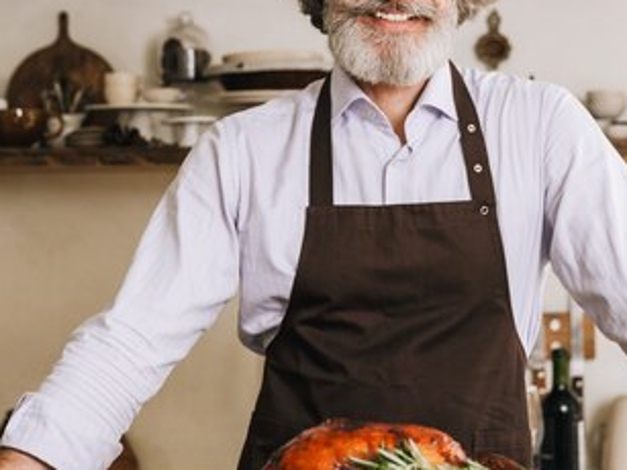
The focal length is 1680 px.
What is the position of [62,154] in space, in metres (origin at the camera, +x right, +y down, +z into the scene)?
(-0.54, -0.17, 3.65)

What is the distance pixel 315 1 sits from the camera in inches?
104

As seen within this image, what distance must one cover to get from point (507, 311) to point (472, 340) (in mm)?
77

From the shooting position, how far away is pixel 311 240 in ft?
7.85

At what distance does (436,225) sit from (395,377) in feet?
0.75

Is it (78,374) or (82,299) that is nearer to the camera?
(78,374)

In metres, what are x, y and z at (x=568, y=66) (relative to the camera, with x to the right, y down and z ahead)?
(0.60, -0.39, 3.91)

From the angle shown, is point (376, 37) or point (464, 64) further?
point (464, 64)

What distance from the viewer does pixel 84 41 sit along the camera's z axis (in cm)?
393

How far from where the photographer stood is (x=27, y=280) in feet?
13.0

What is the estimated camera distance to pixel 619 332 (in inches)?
88.1

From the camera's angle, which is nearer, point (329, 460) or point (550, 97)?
point (329, 460)

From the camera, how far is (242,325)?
8.18 ft

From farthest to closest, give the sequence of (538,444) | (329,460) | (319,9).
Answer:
1. (538,444)
2. (319,9)
3. (329,460)

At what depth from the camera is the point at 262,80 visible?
3682 mm

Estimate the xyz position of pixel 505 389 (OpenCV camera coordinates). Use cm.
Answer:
(27, 22, 238)

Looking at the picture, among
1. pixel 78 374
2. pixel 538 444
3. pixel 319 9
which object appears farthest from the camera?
pixel 538 444

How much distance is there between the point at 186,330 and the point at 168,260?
10cm

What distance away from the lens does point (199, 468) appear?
3953 mm

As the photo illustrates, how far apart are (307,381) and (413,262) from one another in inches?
8.9

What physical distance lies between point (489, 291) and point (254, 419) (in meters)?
0.39

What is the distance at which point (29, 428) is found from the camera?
2.02 meters

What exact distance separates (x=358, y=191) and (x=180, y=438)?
162cm
